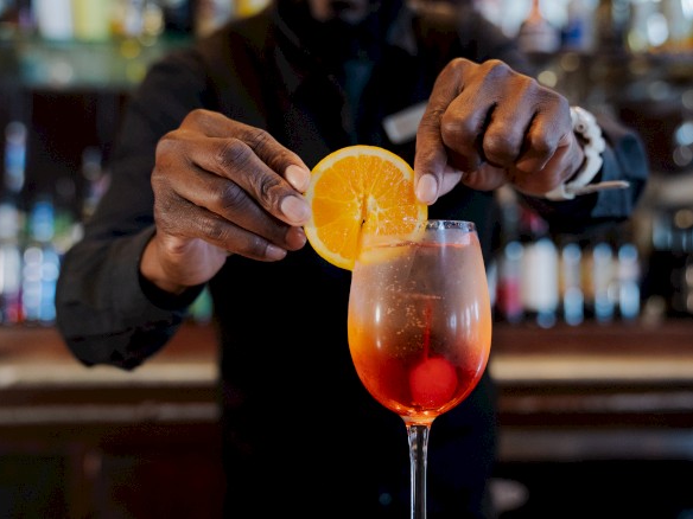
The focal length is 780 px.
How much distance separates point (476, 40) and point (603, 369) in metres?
1.12

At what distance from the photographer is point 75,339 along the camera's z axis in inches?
48.8

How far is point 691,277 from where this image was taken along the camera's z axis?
263 cm

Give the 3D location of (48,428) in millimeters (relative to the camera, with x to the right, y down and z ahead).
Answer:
(-753, 427, 2023)

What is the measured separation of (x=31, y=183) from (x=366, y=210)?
224 centimetres

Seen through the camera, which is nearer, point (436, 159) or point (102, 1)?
point (436, 159)

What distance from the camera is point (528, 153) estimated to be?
2.72 feet

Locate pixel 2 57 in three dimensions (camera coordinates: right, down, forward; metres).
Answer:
(-1.11, -0.65, 2.60)

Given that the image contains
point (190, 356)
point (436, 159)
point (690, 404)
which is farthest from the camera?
point (190, 356)

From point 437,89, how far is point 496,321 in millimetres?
1710

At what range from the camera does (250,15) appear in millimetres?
1505

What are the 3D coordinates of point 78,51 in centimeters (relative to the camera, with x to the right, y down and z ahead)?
(-86, -67, 256)

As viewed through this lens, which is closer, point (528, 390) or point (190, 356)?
point (528, 390)

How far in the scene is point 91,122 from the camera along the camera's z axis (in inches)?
110

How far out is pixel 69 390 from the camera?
2029mm

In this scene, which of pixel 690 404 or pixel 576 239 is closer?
pixel 690 404

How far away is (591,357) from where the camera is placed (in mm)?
2451

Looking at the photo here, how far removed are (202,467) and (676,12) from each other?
212 cm

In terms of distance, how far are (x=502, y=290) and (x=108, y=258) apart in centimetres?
159

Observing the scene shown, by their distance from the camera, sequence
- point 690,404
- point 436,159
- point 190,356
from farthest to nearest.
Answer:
point 190,356 > point 690,404 > point 436,159

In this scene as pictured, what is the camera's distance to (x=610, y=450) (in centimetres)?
206

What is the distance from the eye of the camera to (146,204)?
4.33ft

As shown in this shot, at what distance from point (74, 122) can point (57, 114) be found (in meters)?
0.07
